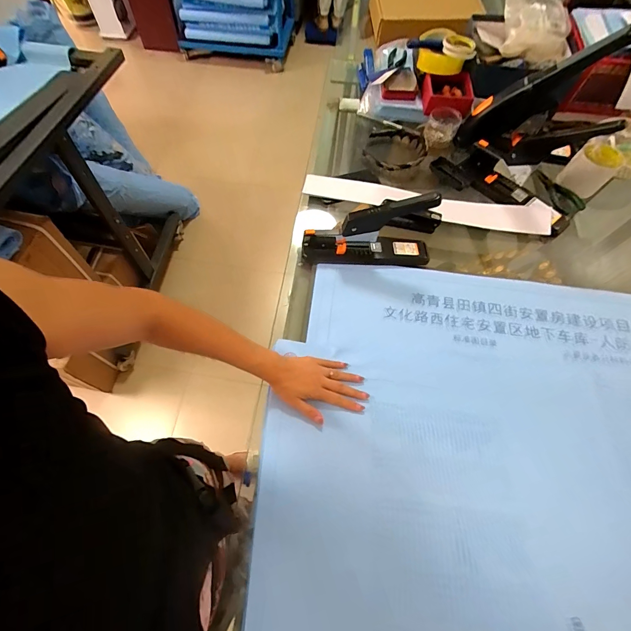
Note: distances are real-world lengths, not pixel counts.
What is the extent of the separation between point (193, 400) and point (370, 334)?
45.47 inches

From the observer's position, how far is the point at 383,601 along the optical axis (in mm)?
486

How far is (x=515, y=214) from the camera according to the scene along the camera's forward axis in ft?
2.83

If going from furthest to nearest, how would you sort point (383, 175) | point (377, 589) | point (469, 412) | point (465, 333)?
point (383, 175), point (465, 333), point (469, 412), point (377, 589)

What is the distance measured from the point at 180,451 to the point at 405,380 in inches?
16.97

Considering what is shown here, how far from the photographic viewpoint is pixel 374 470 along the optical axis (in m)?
0.56

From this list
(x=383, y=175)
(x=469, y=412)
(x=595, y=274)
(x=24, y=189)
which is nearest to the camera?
(x=469, y=412)

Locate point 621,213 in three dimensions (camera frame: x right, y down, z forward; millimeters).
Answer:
(1255, -422, 1506)

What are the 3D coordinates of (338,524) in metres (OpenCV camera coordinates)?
(0.032, 0.323, 0.533)

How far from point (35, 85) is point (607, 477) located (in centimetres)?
179.2

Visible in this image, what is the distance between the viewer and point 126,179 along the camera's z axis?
5.095ft

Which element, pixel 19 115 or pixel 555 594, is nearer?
pixel 555 594

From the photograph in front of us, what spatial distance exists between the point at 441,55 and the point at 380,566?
122.4 centimetres

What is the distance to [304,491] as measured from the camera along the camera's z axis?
553 mm

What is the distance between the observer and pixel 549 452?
24.78 inches

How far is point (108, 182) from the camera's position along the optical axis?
1.45 meters

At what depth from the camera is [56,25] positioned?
52.86 inches

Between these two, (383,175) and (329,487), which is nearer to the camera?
(329,487)

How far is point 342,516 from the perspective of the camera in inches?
21.14

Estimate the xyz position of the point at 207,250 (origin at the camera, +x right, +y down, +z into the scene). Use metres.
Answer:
(-0.684, -0.404, 2.081)

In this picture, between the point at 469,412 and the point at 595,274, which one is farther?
the point at 595,274

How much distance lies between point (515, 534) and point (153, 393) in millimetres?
1479

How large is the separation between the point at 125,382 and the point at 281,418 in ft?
4.24
